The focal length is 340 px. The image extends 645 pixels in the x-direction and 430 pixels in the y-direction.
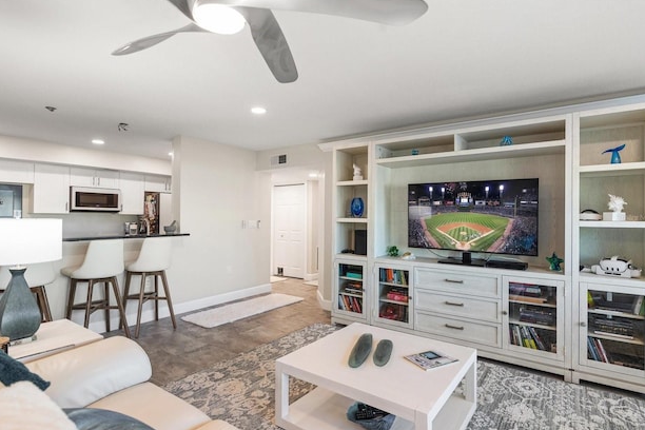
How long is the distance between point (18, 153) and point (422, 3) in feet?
17.8

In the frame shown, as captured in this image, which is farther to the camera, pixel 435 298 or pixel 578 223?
pixel 435 298

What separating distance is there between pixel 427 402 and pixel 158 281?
3.62 meters

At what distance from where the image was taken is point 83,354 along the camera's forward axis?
4.94ft

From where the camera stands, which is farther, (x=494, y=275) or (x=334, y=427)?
(x=494, y=275)

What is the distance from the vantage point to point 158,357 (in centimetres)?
293

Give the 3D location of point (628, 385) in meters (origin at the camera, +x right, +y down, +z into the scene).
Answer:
(2.14, 1.19, 2.38)

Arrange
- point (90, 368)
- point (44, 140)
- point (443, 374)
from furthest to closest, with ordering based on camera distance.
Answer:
point (44, 140)
point (443, 374)
point (90, 368)

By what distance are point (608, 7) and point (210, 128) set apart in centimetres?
348

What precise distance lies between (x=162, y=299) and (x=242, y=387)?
2.01 m

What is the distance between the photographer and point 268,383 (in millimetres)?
2459

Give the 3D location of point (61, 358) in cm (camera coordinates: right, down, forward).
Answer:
(-114, 63, 146)

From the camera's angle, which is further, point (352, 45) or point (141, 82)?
point (141, 82)

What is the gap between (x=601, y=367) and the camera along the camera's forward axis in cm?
246

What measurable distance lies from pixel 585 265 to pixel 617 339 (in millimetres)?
654

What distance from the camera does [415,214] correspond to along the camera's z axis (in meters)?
3.54

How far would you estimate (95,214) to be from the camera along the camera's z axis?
560cm

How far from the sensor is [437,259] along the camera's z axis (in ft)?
11.4

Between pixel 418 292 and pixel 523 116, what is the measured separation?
6.03 feet

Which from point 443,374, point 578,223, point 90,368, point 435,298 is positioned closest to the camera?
point 90,368

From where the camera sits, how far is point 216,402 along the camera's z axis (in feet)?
7.25

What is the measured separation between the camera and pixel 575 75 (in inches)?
94.5

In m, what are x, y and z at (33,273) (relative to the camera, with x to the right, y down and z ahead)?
(-2.38, 0.48, 2.76)
